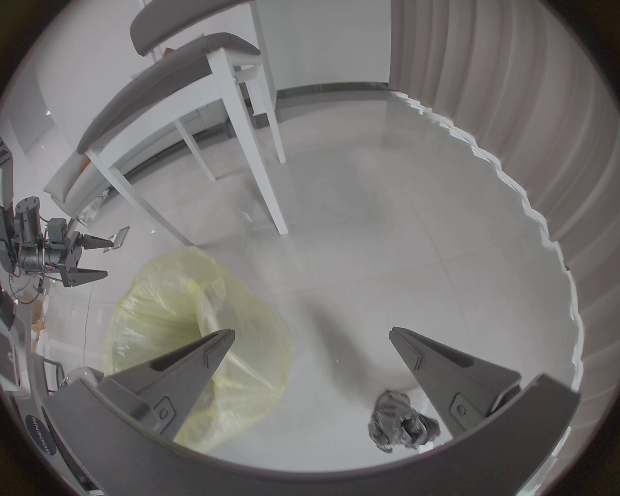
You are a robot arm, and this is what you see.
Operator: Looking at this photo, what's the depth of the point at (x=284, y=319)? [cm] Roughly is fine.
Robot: Estimated at 34cm.
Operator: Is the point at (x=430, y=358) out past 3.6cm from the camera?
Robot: Yes
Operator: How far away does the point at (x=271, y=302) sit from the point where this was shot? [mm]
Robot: Close to 368mm.
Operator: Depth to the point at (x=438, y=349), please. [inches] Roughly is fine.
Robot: It's about 2in away.
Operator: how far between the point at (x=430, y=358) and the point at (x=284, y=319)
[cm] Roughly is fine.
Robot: Best guess: 33cm.
